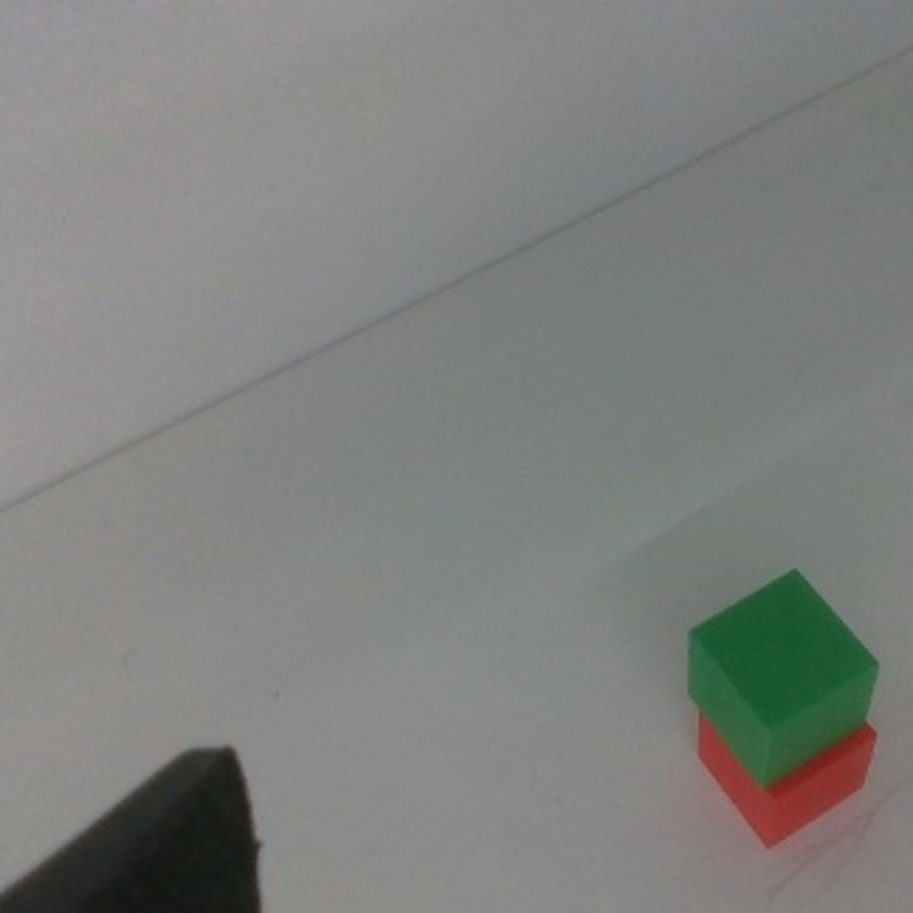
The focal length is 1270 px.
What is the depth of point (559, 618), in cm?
60.6
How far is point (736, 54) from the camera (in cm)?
72.4
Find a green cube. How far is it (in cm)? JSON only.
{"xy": [781, 663], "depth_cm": 45.1}
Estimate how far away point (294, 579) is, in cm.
63.3
